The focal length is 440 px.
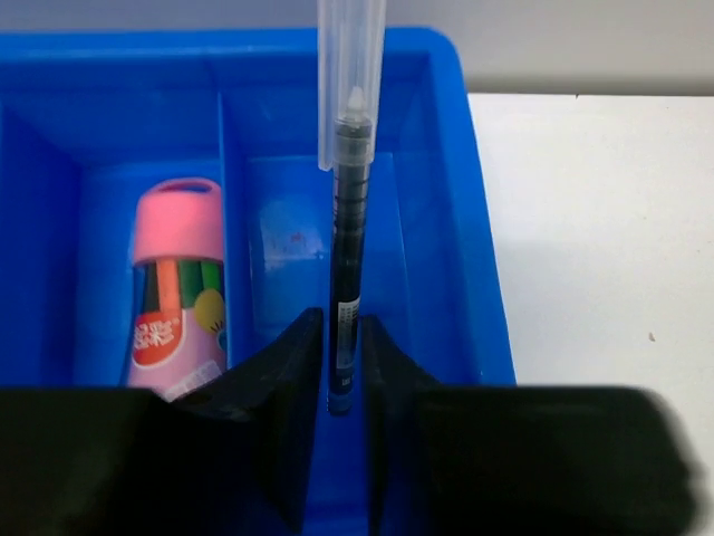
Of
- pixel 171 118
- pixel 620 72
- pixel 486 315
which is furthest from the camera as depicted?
pixel 620 72

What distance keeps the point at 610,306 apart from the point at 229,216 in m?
0.200

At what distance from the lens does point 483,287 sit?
0.470ft

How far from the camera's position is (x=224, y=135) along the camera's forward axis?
6.85 inches

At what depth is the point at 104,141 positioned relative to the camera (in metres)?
0.198

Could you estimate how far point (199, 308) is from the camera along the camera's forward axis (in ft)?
0.567

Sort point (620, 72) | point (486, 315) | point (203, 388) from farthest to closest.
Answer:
point (620, 72) → point (486, 315) → point (203, 388)

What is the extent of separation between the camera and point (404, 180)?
0.216 meters

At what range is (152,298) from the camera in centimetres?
17.2

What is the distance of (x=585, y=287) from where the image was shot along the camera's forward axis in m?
0.234

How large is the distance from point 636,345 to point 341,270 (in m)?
0.192

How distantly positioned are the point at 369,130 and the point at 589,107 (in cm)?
22.1

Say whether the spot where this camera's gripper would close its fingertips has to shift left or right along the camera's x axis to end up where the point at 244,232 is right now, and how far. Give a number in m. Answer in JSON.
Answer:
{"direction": "left", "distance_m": 0.047}

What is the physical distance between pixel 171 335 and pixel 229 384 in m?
0.096

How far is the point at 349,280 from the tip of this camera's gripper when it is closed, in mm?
34

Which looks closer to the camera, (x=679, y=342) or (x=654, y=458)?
(x=654, y=458)

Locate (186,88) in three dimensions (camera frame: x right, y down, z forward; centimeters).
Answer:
(-6.7, -7.2, 17.0)

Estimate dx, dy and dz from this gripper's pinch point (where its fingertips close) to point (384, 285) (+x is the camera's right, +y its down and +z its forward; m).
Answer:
(0.020, -0.010, 0.072)

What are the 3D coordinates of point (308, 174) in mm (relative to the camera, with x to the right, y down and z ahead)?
(-26, -51, 231)

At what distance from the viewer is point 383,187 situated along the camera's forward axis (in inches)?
9.16

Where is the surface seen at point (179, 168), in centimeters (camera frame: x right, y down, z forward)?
(-9.1, -5.3, 22.3)

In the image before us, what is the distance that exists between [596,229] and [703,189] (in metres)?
0.074

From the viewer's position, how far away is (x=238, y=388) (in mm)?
81

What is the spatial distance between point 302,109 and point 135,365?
12.5 centimetres

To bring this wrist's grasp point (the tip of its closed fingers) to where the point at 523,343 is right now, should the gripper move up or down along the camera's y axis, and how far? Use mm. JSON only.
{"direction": "down", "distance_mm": 20}

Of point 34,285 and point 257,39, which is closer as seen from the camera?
point 257,39

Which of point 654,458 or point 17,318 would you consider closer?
point 654,458
